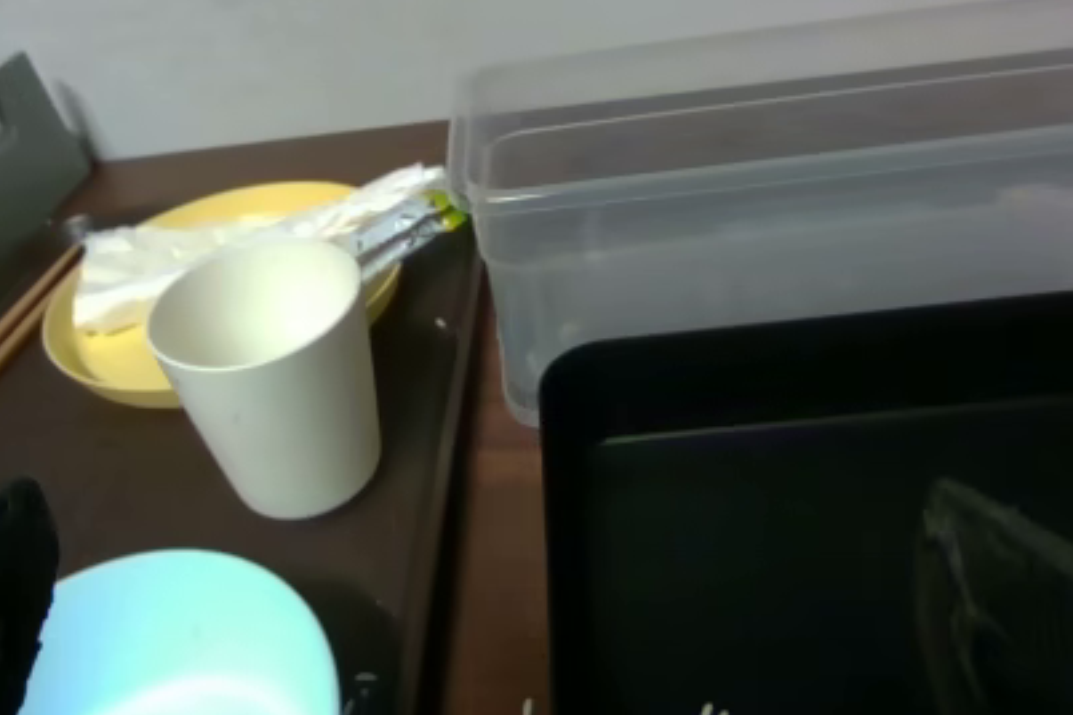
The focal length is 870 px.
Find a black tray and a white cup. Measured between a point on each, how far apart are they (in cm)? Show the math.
Black tray: pixel (754, 444), depth ≈ 31.7 cm
White cup: pixel (254, 324), depth ≈ 33.0 cm
Gap in the image plane ≈ 19.1 cm
Depth gap = 33.0 − 31.7 = 1.3 cm
Total distance = √(gap in the image plane² + depth gap²) = √(19.1² + 1.3²) = 19.1 cm
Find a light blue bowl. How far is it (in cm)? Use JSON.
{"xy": [185, 638], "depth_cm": 25.3}
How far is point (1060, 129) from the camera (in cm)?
27.8
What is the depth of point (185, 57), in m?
0.614
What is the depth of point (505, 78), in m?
0.402
